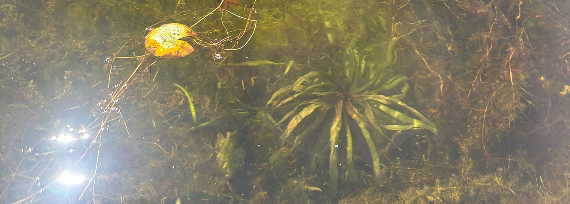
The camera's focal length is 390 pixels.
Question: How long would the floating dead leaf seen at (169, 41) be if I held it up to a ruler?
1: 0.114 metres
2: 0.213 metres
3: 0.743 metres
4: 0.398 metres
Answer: 1

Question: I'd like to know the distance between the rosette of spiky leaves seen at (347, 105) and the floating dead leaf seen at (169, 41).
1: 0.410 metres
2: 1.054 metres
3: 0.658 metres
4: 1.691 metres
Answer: 1

